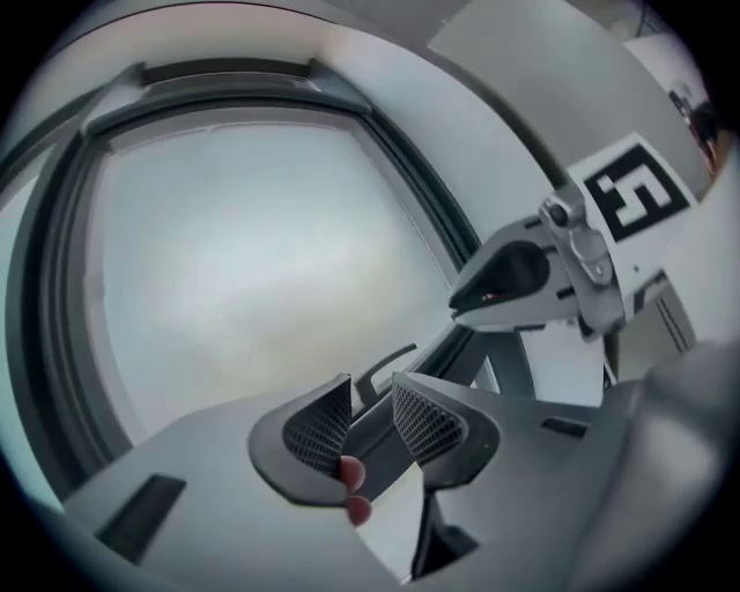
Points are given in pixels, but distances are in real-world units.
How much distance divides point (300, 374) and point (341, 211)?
0.334 meters

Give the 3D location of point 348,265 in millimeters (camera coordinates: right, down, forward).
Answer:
(-41, -55, 334)

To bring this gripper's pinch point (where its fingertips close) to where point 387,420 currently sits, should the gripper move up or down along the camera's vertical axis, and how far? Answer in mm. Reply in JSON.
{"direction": "down", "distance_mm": 131}

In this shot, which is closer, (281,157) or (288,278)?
(288,278)

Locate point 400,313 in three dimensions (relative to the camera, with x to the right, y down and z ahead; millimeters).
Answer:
(65, 43, 364)

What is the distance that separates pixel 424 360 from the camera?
0.303m

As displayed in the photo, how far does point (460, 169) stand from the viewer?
401 mm

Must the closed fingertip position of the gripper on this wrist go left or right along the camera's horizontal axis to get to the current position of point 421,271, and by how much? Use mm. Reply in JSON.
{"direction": "right", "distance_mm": 126}

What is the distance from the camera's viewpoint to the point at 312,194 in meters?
0.340

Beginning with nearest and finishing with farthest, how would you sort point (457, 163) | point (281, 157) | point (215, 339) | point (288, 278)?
point (215, 339) < point (288, 278) < point (281, 157) < point (457, 163)

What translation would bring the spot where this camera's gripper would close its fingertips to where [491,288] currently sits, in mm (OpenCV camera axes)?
(125, -59, 58)

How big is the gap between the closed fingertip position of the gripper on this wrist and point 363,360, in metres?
0.192

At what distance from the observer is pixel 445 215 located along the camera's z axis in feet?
1.452

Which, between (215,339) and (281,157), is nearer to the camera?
(215,339)

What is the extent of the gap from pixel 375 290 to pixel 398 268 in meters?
0.092

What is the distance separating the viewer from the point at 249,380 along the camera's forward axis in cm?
19.8

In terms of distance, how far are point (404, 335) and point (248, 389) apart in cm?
28.8

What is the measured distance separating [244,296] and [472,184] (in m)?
0.588

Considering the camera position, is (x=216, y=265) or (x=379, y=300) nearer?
(x=216, y=265)

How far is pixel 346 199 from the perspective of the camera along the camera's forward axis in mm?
385

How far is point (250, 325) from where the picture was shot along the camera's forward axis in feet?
0.723

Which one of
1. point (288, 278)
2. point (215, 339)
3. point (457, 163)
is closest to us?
point (215, 339)

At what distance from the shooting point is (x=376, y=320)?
32.8cm

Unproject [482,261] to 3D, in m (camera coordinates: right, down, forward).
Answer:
(0.105, -0.030, 0.145)

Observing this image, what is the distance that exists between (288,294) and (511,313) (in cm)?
28.0

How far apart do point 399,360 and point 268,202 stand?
0.385 m

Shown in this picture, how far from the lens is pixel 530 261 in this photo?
12.9cm
